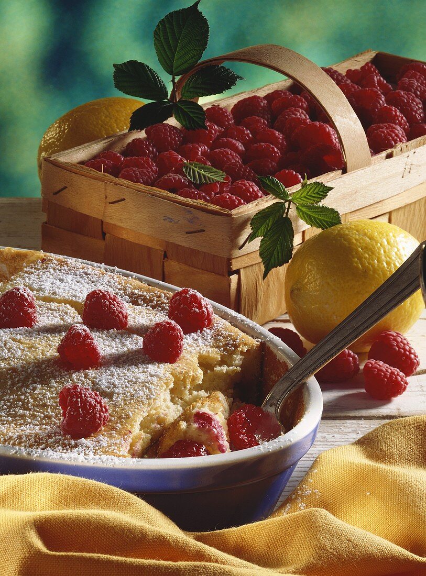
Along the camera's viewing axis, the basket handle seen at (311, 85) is 73.0 cm out.
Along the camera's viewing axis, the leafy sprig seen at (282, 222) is 68.8 cm out.
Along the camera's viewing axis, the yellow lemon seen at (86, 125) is 85.8 cm out.
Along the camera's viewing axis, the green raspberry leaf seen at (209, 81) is 77.7 cm out.
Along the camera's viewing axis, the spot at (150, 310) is 64.4 cm out.
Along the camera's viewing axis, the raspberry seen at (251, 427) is 57.5 cm out.
